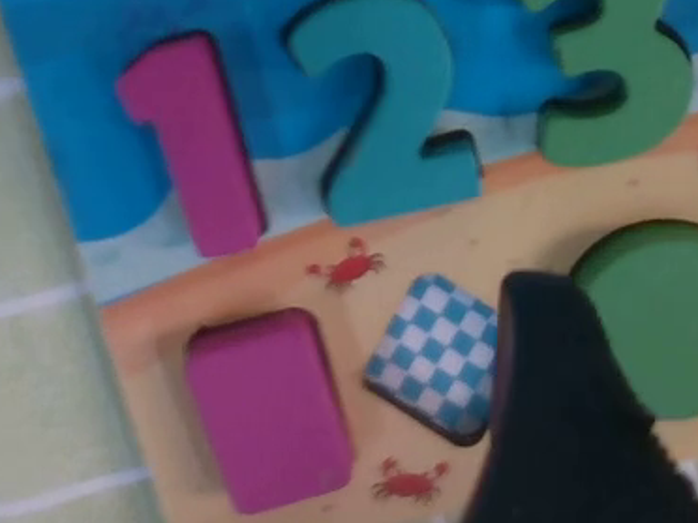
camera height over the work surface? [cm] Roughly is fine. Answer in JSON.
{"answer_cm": 19}

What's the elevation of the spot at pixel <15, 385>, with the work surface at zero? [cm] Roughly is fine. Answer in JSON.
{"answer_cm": 0}

